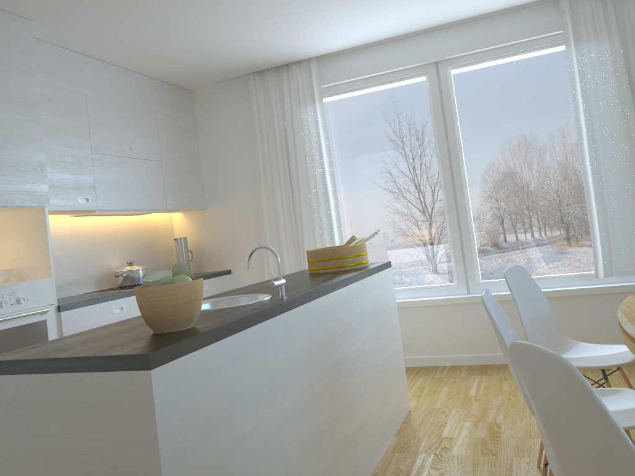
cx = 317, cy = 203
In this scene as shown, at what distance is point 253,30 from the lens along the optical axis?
13.0ft

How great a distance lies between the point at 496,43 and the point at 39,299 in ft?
12.1

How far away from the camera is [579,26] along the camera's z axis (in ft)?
13.3

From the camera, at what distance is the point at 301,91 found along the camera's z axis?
4817mm

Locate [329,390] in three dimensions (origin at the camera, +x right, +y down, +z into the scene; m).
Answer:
(0.05, 0.79, 2.30)

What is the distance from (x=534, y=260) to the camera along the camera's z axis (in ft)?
14.0

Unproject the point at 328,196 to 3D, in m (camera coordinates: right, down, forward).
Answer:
(0.09, -0.06, 4.71)

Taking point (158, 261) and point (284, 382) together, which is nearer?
point (284, 382)

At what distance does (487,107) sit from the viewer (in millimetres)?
4405

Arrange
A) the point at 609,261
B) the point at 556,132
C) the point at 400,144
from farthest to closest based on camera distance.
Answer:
the point at 400,144 > the point at 556,132 > the point at 609,261

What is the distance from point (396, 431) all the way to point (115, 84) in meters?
3.24

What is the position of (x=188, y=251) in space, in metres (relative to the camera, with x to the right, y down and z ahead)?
(-1.25, 0.46, 5.32)

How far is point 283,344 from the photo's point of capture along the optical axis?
6.45ft

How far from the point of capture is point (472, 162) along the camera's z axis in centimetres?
444

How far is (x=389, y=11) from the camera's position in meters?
3.95

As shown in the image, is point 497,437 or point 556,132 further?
point 556,132

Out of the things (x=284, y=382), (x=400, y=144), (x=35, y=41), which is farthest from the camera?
(x=400, y=144)

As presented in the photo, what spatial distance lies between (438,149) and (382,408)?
7.57ft

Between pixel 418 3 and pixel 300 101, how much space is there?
4.52 ft

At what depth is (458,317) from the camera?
14.4ft

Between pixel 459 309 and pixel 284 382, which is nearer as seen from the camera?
pixel 284 382

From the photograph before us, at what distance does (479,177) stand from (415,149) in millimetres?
574

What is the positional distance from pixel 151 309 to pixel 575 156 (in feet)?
11.9
